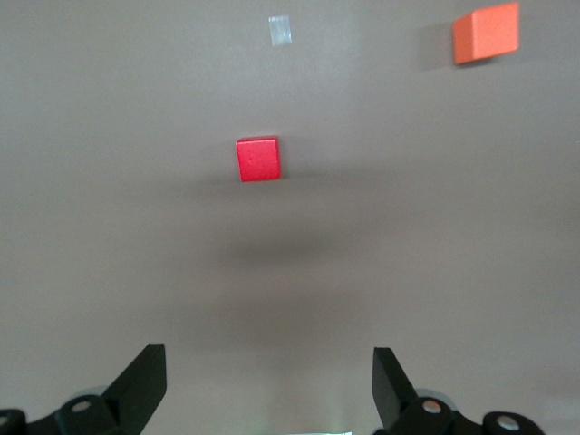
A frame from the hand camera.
which way to nudge the arm for the red block near [258, 156], left or right
=> Left
camera to the red block near [258, 156] distance pls
[cm] No need to be exact.
=> Approx. 42 cm
The gripper needs to line up with the cube near [486, 33]; what side-to-side move does that take, in cm? No need to be exact.
=> 23 cm right
In the wrist cam view, is the cube near [486, 33] up or down from where the gripper points, and by how much, in cm? No need to be exact.
=> 25 cm up
